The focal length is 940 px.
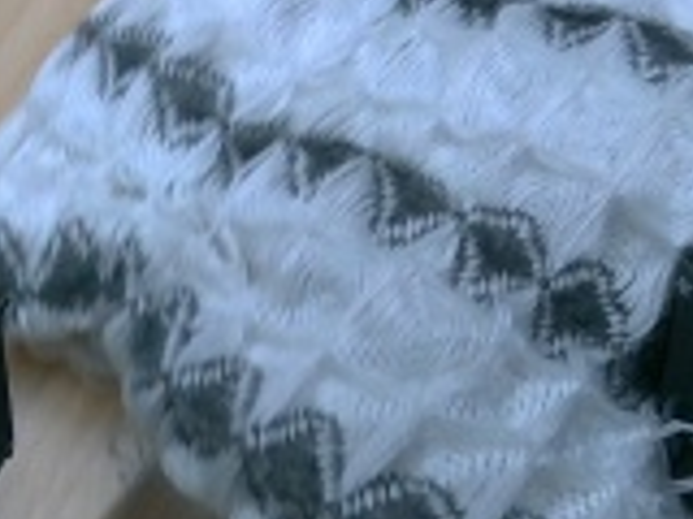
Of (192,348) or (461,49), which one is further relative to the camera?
(461,49)

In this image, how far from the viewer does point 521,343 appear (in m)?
0.098

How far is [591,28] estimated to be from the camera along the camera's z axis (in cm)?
12.1

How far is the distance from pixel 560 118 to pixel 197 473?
57 mm

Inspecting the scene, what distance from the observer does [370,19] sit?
12.6 cm

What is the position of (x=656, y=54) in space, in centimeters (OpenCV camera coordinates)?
(3.6, -2.4, 11.7)

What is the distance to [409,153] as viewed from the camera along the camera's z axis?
0.108 metres

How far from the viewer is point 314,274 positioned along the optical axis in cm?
10.0

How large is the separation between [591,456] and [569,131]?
3.7cm

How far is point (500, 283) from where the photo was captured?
10.0cm

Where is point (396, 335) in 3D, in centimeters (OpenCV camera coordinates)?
(0.5, 0.8, 9.6)

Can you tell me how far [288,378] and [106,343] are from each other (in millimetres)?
23

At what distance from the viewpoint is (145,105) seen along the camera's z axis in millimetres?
119

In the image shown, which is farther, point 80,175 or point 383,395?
point 80,175

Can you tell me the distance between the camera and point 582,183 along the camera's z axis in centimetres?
10.6

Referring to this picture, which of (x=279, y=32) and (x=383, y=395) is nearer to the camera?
(x=383, y=395)

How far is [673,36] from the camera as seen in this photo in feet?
0.394

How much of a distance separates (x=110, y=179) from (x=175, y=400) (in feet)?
0.104

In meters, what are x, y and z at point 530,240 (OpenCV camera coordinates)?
(0.019, -0.002, 0.102)
